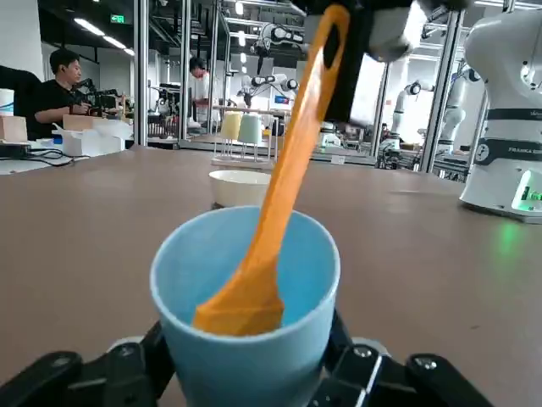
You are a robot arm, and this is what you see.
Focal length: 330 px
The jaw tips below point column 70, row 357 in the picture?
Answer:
No.
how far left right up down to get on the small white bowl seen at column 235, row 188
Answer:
5.3 centimetres to the left / 3.6 centimetres up.
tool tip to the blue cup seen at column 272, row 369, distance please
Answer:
6.2 centimetres.
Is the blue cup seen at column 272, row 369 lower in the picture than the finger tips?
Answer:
Yes.
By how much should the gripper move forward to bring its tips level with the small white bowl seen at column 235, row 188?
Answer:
34.7 centimetres.
